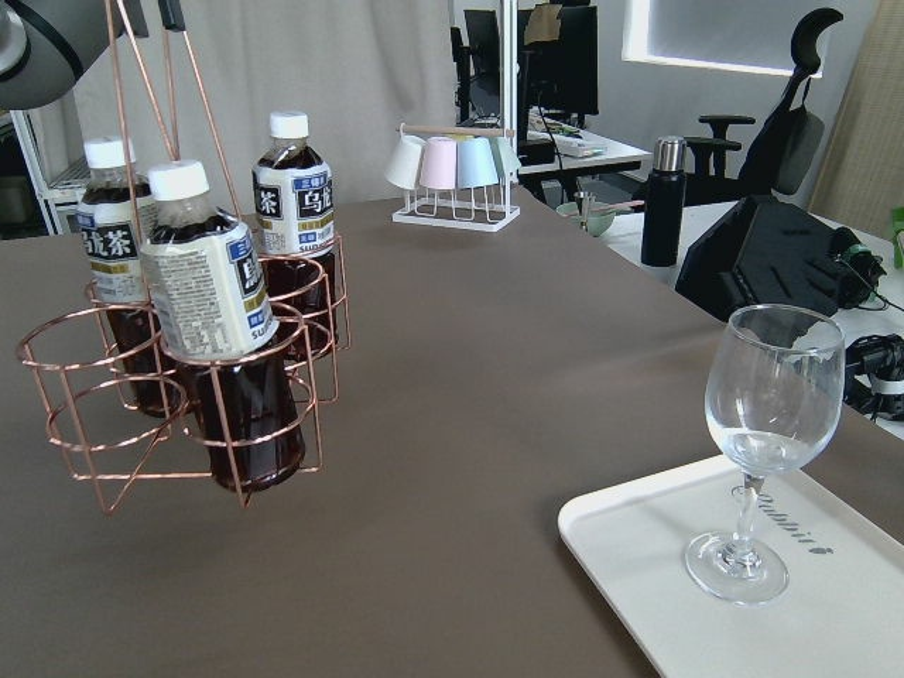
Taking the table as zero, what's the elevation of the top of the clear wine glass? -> Approximately 19.9 centimetres.
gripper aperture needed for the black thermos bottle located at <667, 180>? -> Approximately 6.9 centimetres.
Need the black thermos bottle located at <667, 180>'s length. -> Approximately 25.0 centimetres.
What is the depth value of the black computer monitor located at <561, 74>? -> Approximately 218.1 centimetres.
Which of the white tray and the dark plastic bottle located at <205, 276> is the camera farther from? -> The white tray.
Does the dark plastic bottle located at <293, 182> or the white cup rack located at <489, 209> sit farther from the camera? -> The white cup rack.
